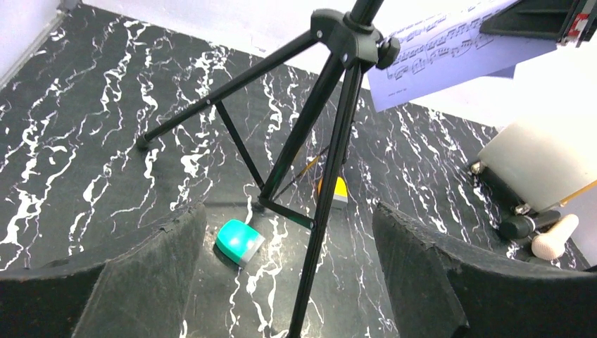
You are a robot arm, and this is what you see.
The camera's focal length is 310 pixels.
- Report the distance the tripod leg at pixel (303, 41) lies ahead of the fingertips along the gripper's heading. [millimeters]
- approx. 167 millimeters
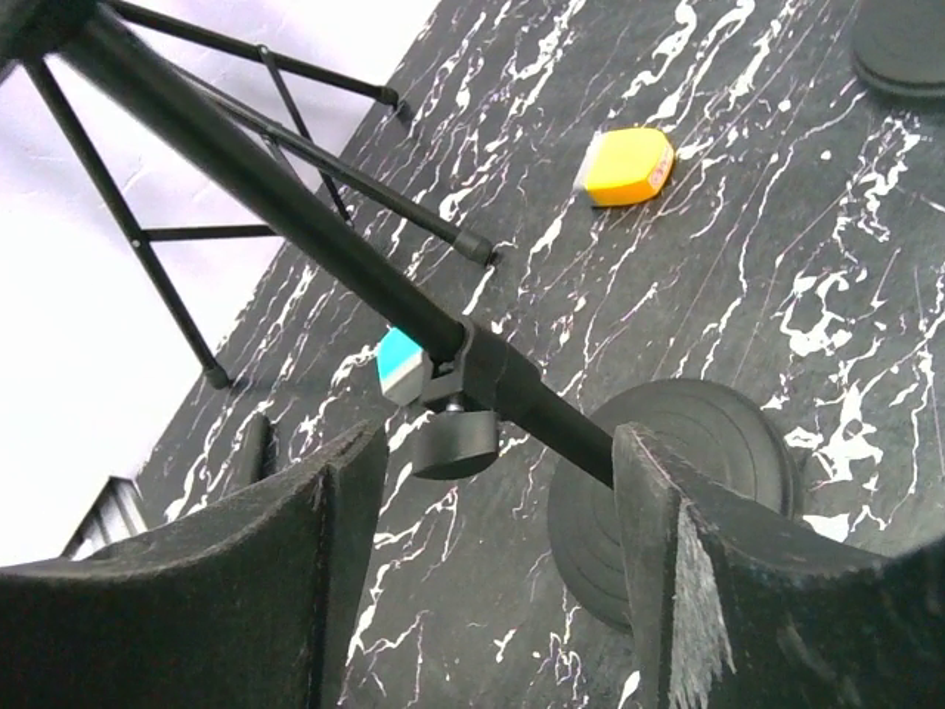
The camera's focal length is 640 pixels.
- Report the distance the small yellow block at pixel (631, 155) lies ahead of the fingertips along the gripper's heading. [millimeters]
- approx. 246 millimeters
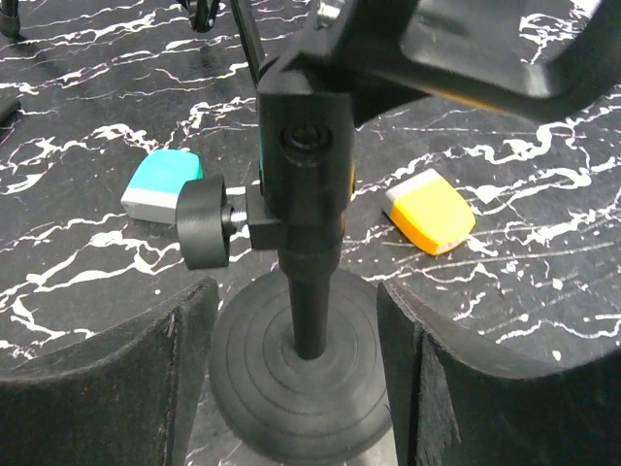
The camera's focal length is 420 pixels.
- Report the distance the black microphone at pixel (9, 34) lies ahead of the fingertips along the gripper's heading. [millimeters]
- approx. 330 millimeters
